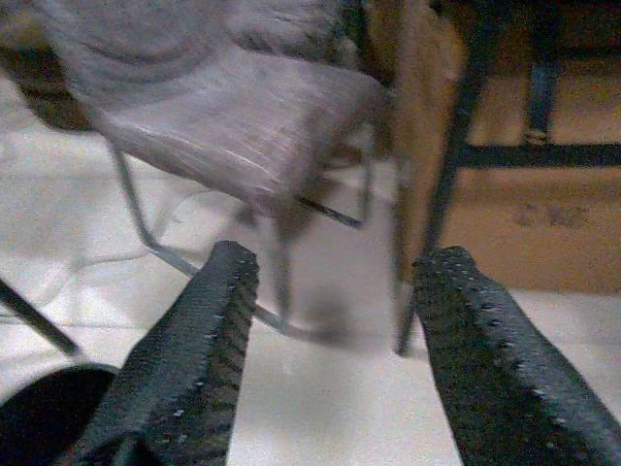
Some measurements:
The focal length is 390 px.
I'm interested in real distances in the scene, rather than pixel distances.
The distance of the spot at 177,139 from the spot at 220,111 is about 0.10 metres.
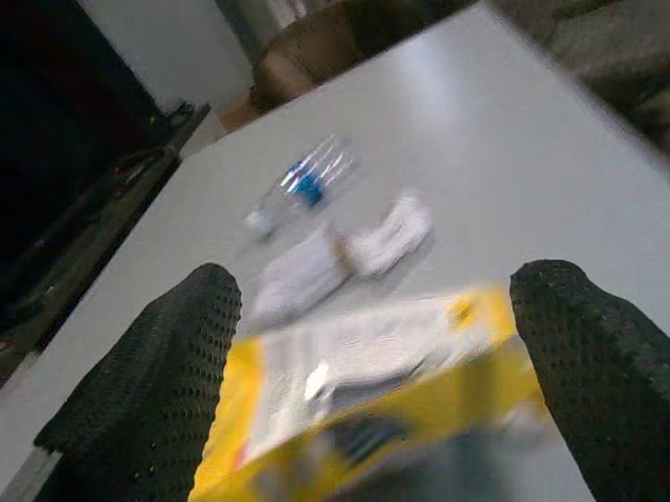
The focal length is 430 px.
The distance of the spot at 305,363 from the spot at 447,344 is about 0.09 metres.
